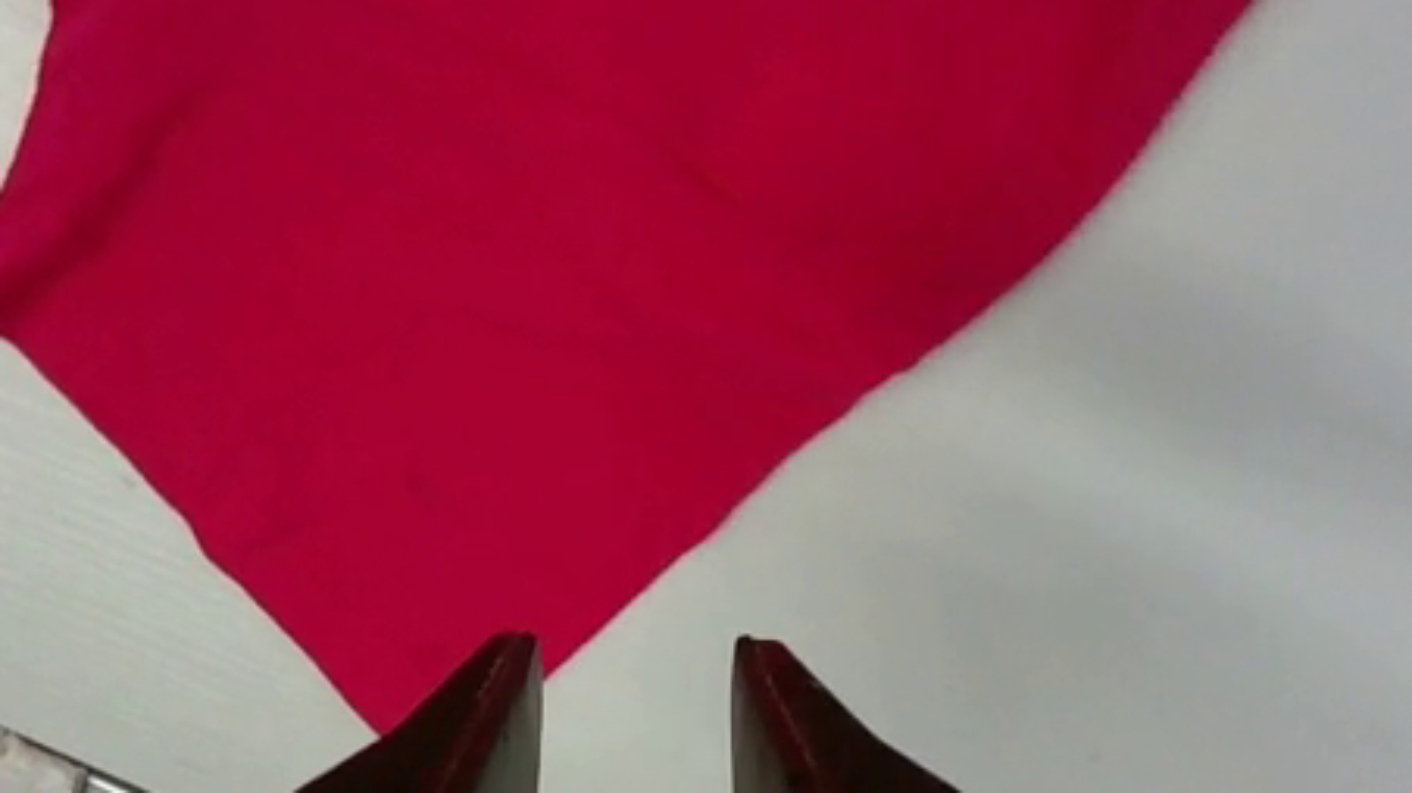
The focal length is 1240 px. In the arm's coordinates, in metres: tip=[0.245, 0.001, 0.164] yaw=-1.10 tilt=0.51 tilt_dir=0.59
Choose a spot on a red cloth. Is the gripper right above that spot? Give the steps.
Red cloth: pixel (529, 120)
Spot straight below the gripper: (684, 344)
Error right in the picture: about -0.036 m
Error up in the picture: about 0.053 m
Picture right, in the arm's axes = (cos(yaw), sin(yaw)) = (cos(-1.10), sin(-1.10)) = (0.454, -0.891)
Picture up, in the arm's axes = (-sin(yaw), cos(yaw)) = (0.891, 0.454)
Move = error right * picture right + error up * picture up = -0.036 * (0.454, -0.891) + 0.053 * (0.891, 0.454) = (0.031, 0.056) m
New position = tip + move = (0.245, 0.001) + (0.031, 0.056) = (0.276, 0.057) m
Distance to move = sqrt(0.031^2 + 0.056^2) = 0.064 m
Lined up (within 0.02 m)? 0.064 >= 0.02, so no
